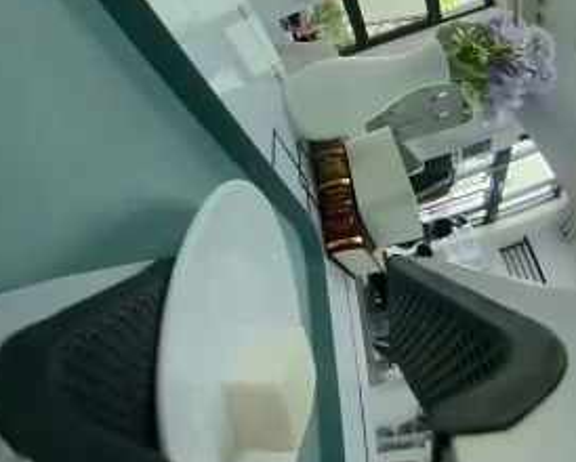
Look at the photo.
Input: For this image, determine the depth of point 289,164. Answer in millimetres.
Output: 330mm.
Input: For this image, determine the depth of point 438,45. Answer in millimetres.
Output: 307mm.
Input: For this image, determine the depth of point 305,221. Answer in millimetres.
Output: 296mm.
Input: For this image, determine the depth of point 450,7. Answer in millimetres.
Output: 2481mm.
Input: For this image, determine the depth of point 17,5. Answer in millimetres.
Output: 64mm.
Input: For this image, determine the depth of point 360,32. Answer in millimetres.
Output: 2765mm.
